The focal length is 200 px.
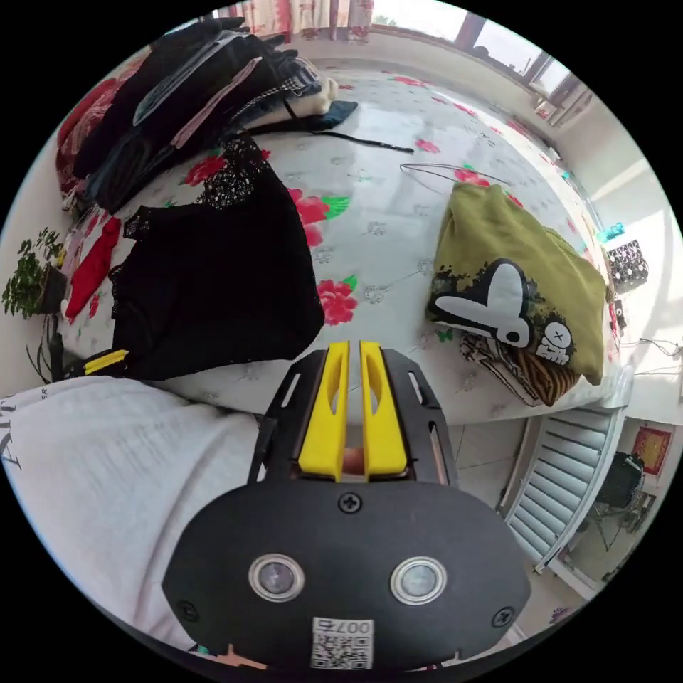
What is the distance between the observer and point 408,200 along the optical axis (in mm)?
332

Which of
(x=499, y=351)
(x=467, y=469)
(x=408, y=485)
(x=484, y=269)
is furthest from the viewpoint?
(x=467, y=469)

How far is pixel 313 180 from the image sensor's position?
1.087ft

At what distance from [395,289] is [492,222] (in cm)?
19.4

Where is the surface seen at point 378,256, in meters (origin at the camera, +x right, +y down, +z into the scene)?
(0.066, -0.158, 0.320)

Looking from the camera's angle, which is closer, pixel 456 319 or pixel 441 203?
pixel 456 319

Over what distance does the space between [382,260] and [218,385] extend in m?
0.360

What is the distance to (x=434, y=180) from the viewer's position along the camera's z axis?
340mm

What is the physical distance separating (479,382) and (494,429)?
127.0cm

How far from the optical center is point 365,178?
0.334m

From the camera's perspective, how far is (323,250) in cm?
31.8

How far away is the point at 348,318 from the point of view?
0.312m

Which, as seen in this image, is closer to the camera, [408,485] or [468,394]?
[408,485]

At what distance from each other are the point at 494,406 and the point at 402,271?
31.6 centimetres

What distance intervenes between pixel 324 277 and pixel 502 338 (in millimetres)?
285

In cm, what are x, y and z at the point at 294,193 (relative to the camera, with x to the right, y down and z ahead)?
(-9.3, -31.4, 32.8)

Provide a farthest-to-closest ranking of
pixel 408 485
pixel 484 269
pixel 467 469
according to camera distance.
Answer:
pixel 467 469 → pixel 484 269 → pixel 408 485

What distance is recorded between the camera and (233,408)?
31.8cm

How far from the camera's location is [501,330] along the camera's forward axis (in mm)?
214

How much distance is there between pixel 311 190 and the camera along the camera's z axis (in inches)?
12.94

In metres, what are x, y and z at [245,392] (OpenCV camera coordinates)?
(-0.162, 0.074, 0.314)

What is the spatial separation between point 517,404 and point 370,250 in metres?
0.436

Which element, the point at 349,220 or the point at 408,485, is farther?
the point at 349,220
